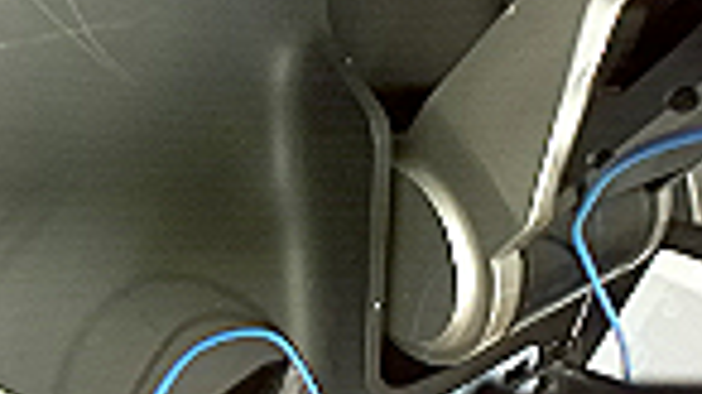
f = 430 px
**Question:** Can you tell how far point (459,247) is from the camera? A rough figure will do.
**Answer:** 8 inches or so.

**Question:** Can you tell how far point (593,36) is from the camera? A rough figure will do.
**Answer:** 6 inches or so.

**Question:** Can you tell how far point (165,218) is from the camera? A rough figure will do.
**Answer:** 8 inches or so.

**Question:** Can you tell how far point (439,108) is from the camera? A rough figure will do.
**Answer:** 8 inches or so.

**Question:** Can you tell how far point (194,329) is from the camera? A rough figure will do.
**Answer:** 8 inches or so.

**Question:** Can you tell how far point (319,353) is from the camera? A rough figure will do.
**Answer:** 10 inches or so.

